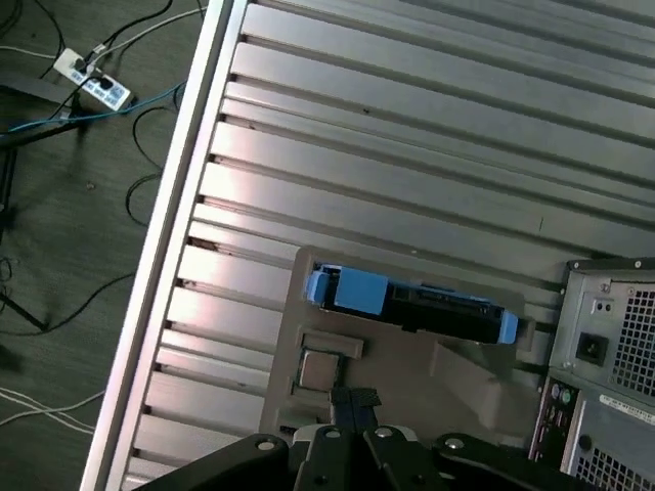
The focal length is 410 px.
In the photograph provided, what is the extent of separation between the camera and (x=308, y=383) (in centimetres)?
35.3

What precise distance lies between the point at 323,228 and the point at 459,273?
5.29 inches

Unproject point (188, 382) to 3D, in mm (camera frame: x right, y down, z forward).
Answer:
(-125, 121, 371)

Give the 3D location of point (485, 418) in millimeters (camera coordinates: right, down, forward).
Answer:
(94, 99, 237)

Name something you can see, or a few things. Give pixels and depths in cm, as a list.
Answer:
- slatted metal table [409, 133]: 38.9 cm
- disk [409, 302]: 22.4 cm

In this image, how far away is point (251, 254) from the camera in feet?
1.245

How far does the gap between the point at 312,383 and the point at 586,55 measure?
412mm

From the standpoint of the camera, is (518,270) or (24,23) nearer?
(518,270)

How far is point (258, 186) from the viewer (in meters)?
0.382

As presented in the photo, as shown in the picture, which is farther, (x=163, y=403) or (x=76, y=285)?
(x=76, y=285)

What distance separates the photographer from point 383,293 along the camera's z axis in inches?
8.63

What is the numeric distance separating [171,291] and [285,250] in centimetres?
11.1

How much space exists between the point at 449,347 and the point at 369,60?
282 millimetres

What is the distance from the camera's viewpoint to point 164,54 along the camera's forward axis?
4.029ft

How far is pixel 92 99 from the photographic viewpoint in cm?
120.1

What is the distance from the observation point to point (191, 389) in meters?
0.371

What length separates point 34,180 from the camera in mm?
1193

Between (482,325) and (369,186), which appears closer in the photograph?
(482,325)
